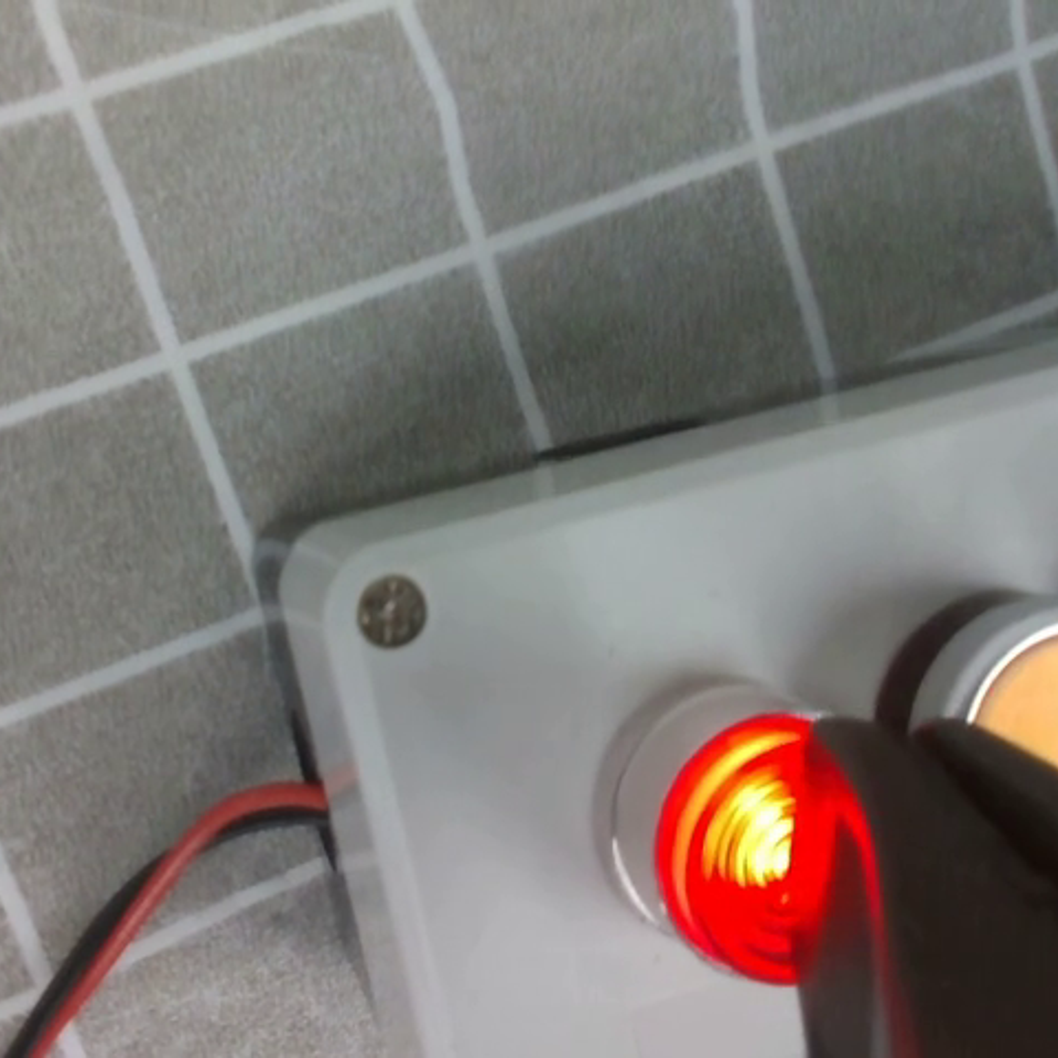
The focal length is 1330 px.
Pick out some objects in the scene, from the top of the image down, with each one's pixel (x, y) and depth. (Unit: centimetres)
- red illuminated push button: [708, 794], 11.7 cm
- red and black wire: [102, 942], 18.2 cm

